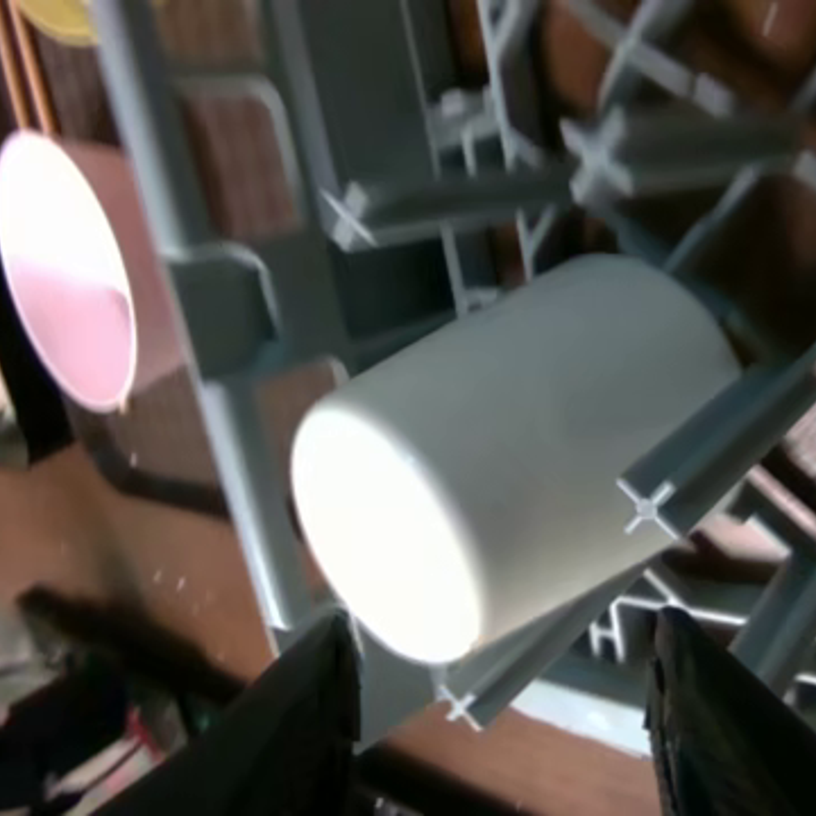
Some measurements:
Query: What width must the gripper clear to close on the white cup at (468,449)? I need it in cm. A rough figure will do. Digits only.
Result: 6
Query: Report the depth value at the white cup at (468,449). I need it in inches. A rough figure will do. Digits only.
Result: 5
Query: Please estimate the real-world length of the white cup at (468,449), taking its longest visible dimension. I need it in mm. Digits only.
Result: 100
